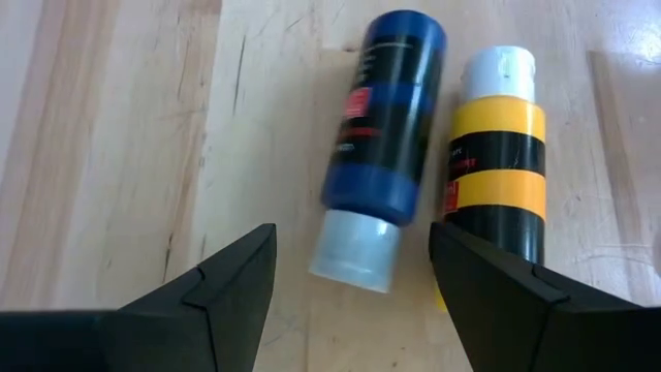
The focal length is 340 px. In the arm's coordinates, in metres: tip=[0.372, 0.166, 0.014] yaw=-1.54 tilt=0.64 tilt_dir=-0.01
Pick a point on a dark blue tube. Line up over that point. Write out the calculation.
Dark blue tube: pixel (382, 145)
Going straight down, the gripper lands at: (359, 242)
Error right in the picture: about 0.006 m
Error up in the picture: about 0.030 m
Picture right, in the arm's axes = (cos(yaw), sin(yaw)) = (cos(-1.54), sin(-1.54)) = (0.031, -1.000)
Picture up, in the arm's axes = (-sin(yaw), cos(yaw)) = (1.000, 0.031)
Move = error right * picture right + error up * picture up = 0.006 * (0.031, -1.000) + 0.030 * (1.000, 0.031) = (0.030, -0.005) m
Goal = tip + move = (0.372, 0.166) + (0.030, -0.005) = (0.402, 0.161) m
Length of the move = sqrt(0.030^2 + (-0.005)^2) = 0.030 m
Lined up before moving (within 0.02 m)? 0.030 >= 0.02, so no
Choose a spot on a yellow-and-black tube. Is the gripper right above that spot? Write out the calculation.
Yellow-and-black tube: pixel (496, 155)
Going straight down, the gripper lands at: (359, 242)
Error right in the picture: about 0.045 m
Error up in the picture: about 0.028 m
Picture right, in the arm's axes = (cos(yaw), sin(yaw)) = (cos(-1.54), sin(-1.54)) = (0.031, -1.000)
Picture up, in the arm's axes = (-sin(yaw), cos(yaw)) = (1.000, 0.031)
Move = error right * picture right + error up * picture up = 0.045 * (0.031, -1.000) + 0.028 * (1.000, 0.031) = (0.029, -0.044) m
Goal = tip + move = (0.372, 0.166) + (0.029, -0.044) = (0.401, 0.122) m
Length of the move = sqrt(0.029^2 + (-0.044)^2) = 0.053 m
Lined up (within 0.02 m)? 0.053 >= 0.02, so no
